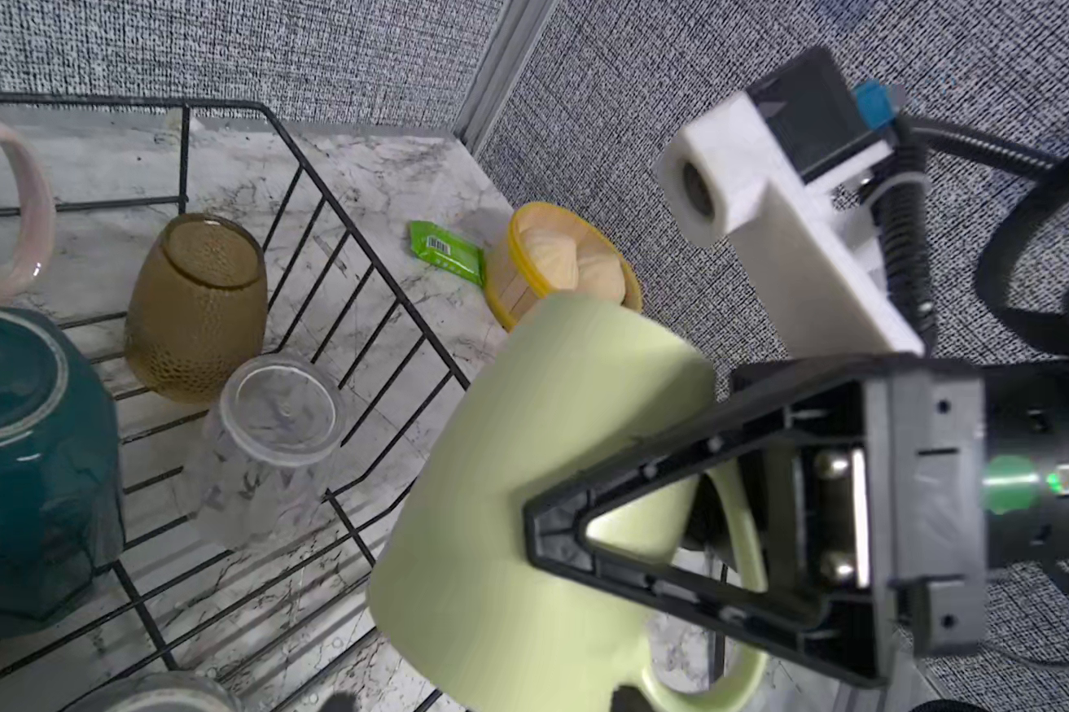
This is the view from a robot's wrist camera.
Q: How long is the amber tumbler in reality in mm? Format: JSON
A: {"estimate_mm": 98}
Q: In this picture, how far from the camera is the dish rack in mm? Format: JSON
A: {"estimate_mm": 333}
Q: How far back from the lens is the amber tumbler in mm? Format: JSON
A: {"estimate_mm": 267}
